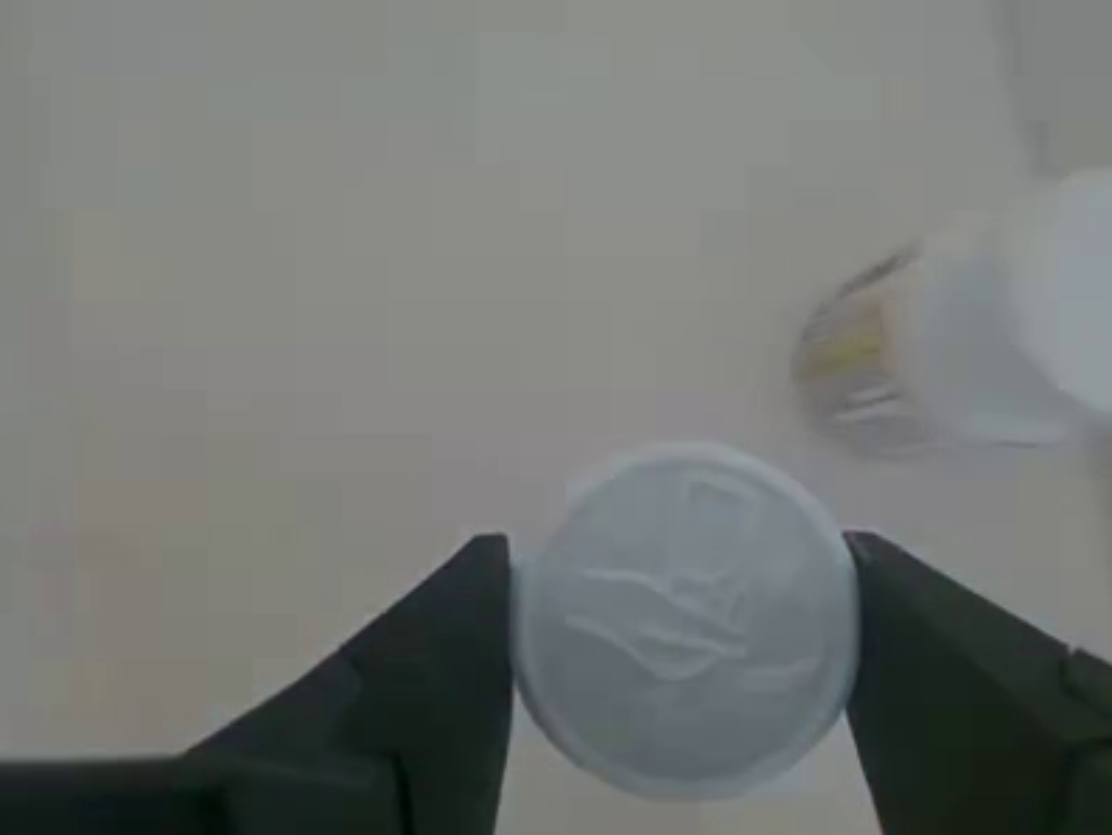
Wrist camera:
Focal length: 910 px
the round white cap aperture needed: 3.5 cm
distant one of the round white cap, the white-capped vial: The white-capped vial
